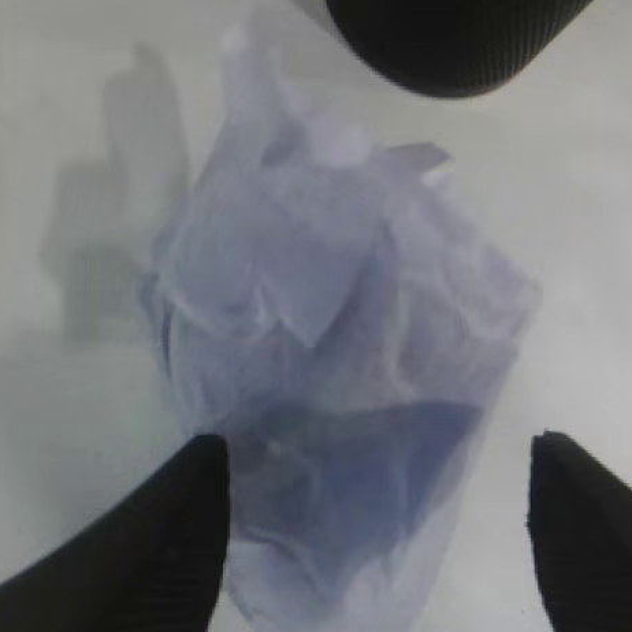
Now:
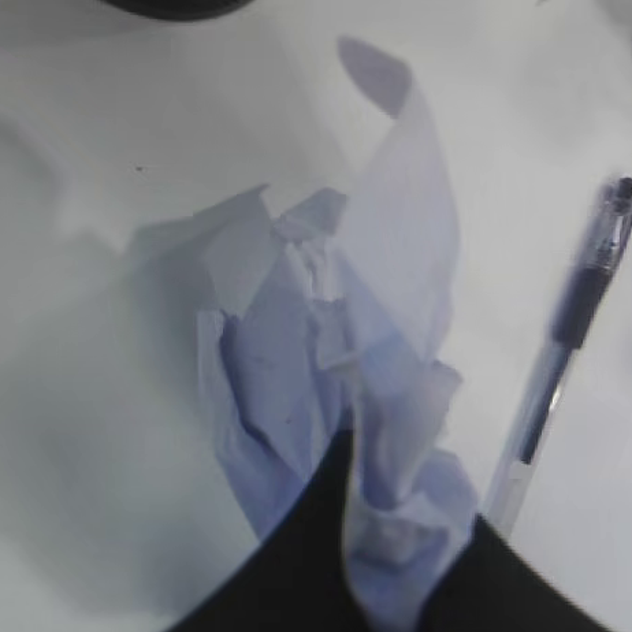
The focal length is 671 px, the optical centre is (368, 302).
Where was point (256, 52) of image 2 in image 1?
[478, 141]
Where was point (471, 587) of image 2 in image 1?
on the gripper
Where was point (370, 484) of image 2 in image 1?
on the gripper
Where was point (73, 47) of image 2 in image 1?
[326, 90]
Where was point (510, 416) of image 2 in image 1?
out of view
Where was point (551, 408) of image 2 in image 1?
out of view
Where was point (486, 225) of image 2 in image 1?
out of view
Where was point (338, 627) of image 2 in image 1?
on the gripper
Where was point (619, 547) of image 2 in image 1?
out of view
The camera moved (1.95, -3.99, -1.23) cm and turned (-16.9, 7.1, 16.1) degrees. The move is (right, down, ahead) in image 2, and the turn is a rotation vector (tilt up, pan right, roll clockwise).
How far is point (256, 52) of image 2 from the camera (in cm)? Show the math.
Same point in image 1: (478, 141)
Lens distortion: small
Without the rotation = (478, 141) rotated by (16.9, -7.1, -16.1) degrees = (318, -103)
Disparity in y = -103 - 52 = -155 px
Pixels from centre = -103 - 302 = -405 px
Depth = (focal length × move down - pixels from centre × move ahead) / disparity = (671 × (-3.99) - (-405) × (-1.23)) / (-155) = (-2677.29 - 498.15) / (-155) = -3175.44 / (-155) = 20.5 cm
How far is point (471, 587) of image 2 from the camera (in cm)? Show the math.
Same point in image 1: it moves with the camera, so can't triangulate
Estimated depth ≈ 7.3 cm
